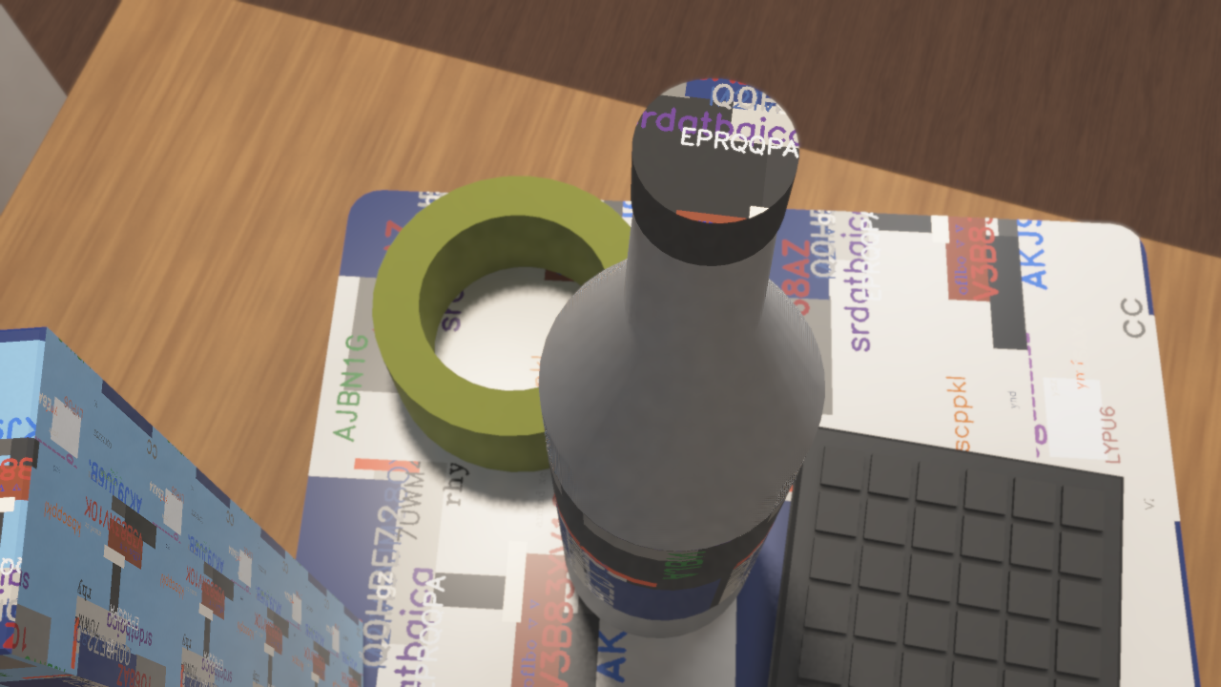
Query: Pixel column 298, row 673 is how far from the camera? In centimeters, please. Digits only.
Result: 38
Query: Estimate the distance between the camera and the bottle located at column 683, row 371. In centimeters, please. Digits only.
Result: 28
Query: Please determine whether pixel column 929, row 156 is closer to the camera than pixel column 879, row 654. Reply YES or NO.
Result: NO
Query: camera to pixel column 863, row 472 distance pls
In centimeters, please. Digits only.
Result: 50
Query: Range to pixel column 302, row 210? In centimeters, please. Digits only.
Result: 56
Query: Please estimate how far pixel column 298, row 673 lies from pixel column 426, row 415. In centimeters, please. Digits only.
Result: 13
